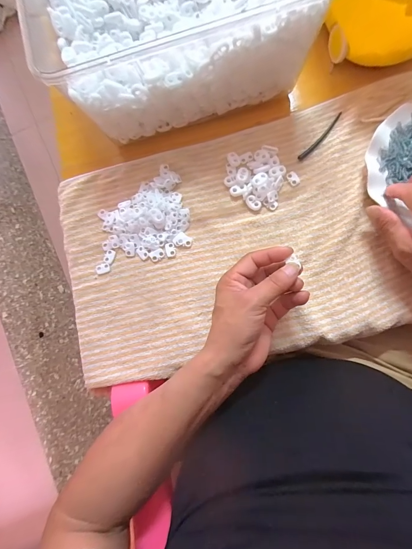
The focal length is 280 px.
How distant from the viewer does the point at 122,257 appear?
0.375 m

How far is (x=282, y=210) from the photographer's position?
1.185 ft

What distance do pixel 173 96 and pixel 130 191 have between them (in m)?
0.129

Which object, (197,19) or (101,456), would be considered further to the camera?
(197,19)

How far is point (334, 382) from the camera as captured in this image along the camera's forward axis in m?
0.347

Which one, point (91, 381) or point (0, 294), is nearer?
point (91, 381)

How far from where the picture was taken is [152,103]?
13.26 inches

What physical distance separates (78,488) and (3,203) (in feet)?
3.495

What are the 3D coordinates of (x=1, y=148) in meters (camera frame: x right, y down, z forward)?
(-0.767, -0.472, 1.096)

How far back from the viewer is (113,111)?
335 mm

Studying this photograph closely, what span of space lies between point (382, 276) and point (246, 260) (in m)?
0.172

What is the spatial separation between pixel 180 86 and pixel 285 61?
0.410 feet

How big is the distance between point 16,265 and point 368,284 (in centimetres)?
102.6

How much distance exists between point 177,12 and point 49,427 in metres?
0.986

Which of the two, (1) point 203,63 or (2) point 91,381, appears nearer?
(1) point 203,63

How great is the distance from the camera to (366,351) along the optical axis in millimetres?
364

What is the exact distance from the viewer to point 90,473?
274 millimetres

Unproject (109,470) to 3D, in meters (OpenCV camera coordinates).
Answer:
(-0.093, 0.192, 0.271)

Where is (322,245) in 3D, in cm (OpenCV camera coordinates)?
(14.5, -3.6, 34.9)

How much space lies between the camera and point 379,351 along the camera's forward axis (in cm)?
36.1

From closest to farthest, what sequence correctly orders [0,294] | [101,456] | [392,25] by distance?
1. [101,456]
2. [392,25]
3. [0,294]

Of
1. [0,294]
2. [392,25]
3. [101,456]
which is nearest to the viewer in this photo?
[101,456]

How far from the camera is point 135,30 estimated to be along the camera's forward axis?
13.60 inches
